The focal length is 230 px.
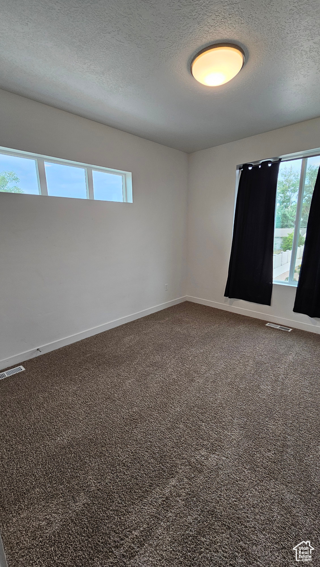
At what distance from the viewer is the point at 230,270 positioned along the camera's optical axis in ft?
12.5

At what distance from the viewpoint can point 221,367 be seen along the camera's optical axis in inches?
94.3

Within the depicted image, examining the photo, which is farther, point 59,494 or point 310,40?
point 310,40

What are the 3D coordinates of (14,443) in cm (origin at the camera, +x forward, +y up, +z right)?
(157, -109, -99)

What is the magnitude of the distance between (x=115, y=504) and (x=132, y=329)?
7.14 feet

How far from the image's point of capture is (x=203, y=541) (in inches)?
42.0

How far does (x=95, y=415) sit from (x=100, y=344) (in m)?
1.14

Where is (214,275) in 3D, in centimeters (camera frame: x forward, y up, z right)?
(411, 15, 96)

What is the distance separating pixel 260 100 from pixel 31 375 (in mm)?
3575

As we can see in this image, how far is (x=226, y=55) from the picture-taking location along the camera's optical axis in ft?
5.36

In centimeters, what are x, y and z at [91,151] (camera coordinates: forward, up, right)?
(279, 159, -82)

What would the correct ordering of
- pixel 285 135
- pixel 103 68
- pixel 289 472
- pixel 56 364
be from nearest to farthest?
1. pixel 289 472
2. pixel 103 68
3. pixel 56 364
4. pixel 285 135

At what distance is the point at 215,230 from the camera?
3.96 metres

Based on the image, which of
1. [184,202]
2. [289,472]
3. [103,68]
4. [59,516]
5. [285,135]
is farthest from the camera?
[184,202]

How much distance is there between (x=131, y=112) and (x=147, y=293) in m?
2.41

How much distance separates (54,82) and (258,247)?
3044mm

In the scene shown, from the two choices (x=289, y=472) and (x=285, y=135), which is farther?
(x=285, y=135)

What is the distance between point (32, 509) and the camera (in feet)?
3.92

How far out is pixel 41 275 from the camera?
2574 millimetres

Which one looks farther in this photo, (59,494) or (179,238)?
(179,238)

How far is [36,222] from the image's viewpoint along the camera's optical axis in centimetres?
246

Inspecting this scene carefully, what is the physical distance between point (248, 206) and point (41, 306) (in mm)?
3141

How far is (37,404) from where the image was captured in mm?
1923
